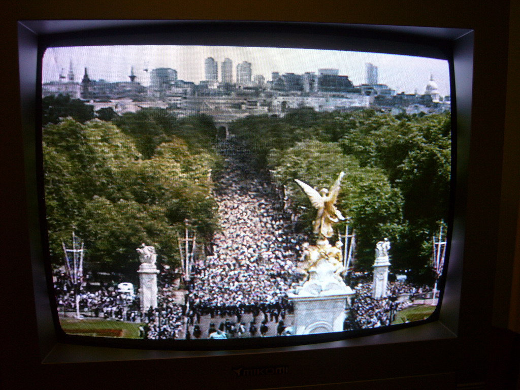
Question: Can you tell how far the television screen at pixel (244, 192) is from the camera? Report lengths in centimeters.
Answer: Depth: 35.2 cm.

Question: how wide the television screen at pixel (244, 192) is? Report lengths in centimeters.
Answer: Close to 32.0 cm.

